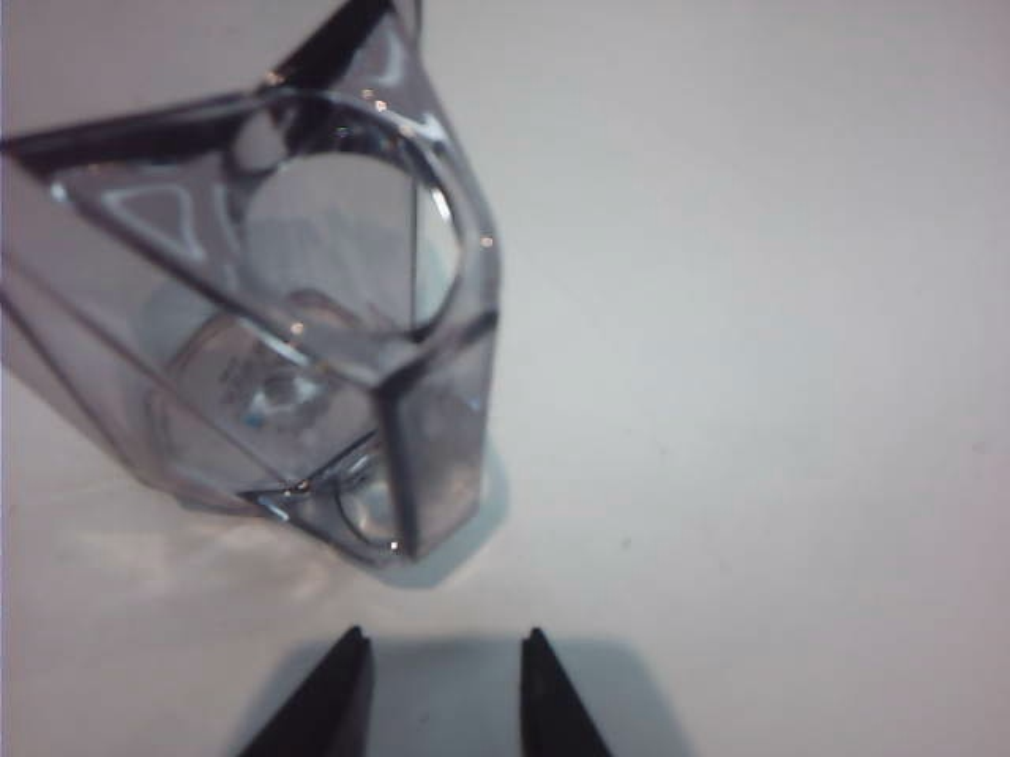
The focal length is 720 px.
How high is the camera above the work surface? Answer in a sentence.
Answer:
The camera is at 148 mm.
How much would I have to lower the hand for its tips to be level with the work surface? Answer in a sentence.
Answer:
I'd estimate 47 mm.
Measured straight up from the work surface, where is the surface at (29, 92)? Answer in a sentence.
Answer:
It's 0 mm up.
